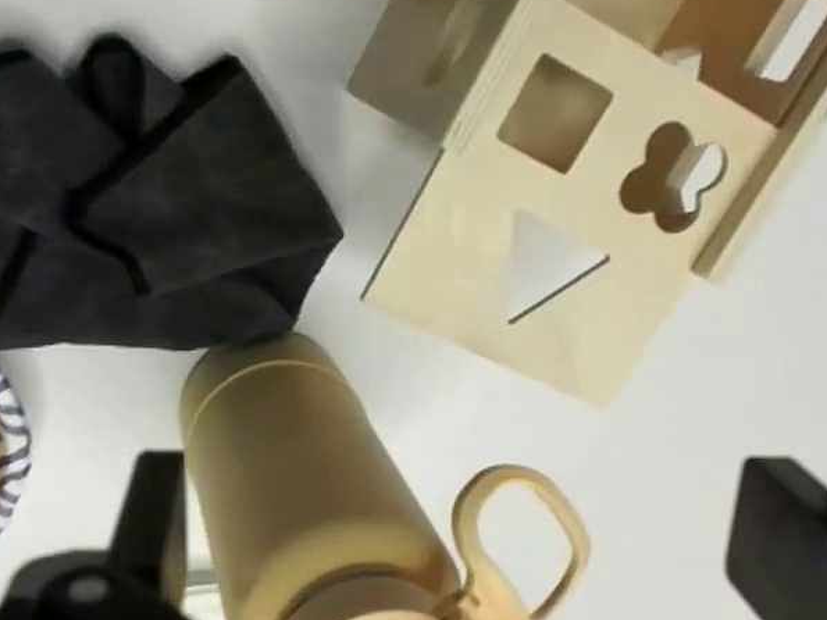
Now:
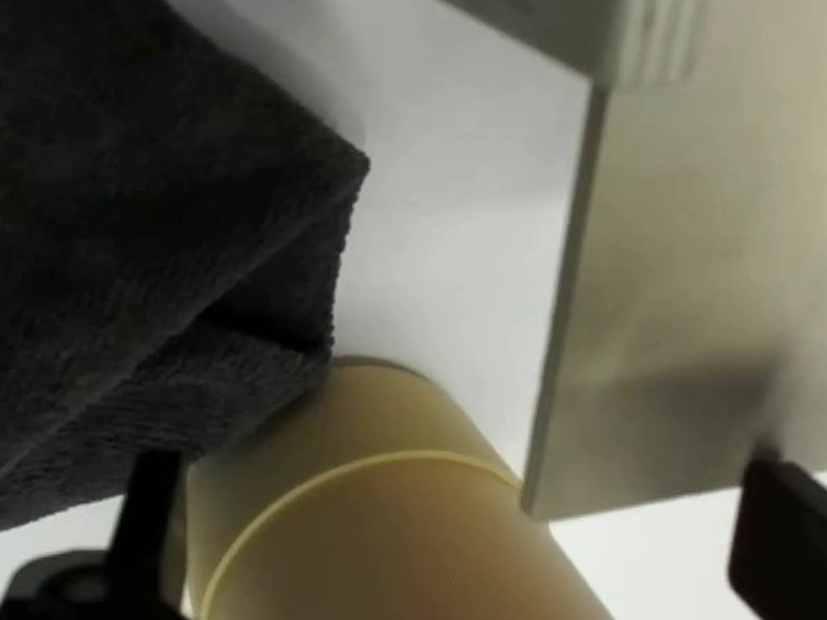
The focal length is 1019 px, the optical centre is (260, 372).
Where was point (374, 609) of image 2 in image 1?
[292, 404]
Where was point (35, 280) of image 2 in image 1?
[194, 222]
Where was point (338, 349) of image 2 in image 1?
[299, 319]
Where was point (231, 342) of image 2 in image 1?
[259, 288]
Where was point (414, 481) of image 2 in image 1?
[321, 376]
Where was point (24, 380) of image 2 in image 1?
[182, 255]
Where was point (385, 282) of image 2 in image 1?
[332, 302]
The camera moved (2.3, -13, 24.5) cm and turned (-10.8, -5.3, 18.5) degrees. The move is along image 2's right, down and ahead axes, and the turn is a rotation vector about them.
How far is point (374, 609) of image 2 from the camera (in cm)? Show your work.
In image 1: (292, 404)
Lens distortion: small
Without the rotation = (292, 404) rotated by (10.8, 5.3, -18.5) degrees = (364, 186)
Shift in y = 186 − 609 = -423 px
Pixels from centre = 186 − 372 = -186 px
Depth = (focal length × move down − pixels from centre × move ahead) / shift = (1019 × (-13) − (-186) × 24.5) / (-423) = (-13247 − (-4557)) / (-423) = -8690 / (-423) = 20.5 cm
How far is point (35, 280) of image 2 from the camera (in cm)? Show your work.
In image 1: (194, 222)
Lens distortion: small
Without the rotation = (194, 222) rotated by (10.8, 5.3, -18.5) degrees = (208, 37)
Shift in y = 37 − 280 = -243 px
Pixels from centre = 37 − 372 = -335 px
Depth = (focal length × move down − pixels from centre × move ahead) / shift = (1019 × (-13) − (-335) × 24.5) / (-243) = (-13247 − (-8207.5)) / (-243) = -5039.5 / (-243) = 20.7 cm
